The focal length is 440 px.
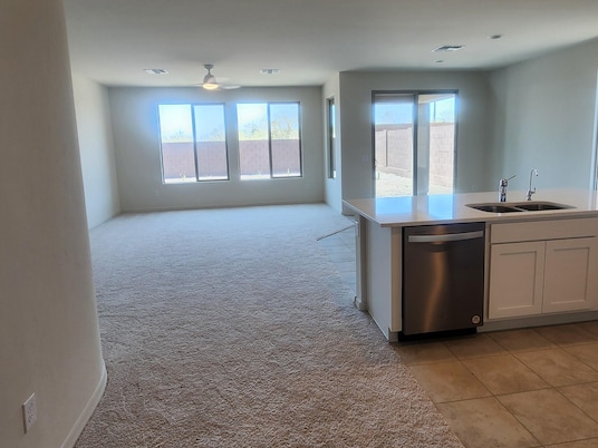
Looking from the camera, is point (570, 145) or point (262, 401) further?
point (570, 145)

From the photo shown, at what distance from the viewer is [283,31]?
191 inches

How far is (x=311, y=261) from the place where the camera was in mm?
5134

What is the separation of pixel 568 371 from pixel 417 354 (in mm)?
867

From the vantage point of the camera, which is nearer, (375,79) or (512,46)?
(512,46)

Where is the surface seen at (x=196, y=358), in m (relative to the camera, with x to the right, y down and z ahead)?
(-0.67, 0.89, 2.89)

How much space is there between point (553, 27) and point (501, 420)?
4.65 metres

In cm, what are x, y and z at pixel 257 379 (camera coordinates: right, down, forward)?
(-25, 92, 260)

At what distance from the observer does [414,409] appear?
2.24 meters

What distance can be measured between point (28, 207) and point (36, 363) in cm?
62

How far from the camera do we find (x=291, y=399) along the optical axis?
238cm

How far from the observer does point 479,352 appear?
284 centimetres

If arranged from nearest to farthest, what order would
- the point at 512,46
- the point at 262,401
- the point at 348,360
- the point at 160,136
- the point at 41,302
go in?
the point at 41,302 < the point at 262,401 < the point at 348,360 < the point at 512,46 < the point at 160,136

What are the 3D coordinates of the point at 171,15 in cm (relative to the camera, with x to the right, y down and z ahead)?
(-120, -196, 417)

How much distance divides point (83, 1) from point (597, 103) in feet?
19.5

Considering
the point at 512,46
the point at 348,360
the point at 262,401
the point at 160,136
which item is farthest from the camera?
the point at 160,136

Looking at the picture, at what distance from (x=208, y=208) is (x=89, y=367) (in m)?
7.29

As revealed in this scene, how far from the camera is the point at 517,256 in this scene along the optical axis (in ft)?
9.76

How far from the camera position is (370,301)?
3.44 metres

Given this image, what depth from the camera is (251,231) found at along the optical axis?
274 inches

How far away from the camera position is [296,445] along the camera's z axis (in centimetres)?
200

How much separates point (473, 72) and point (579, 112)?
103 inches

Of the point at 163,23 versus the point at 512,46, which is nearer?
the point at 163,23
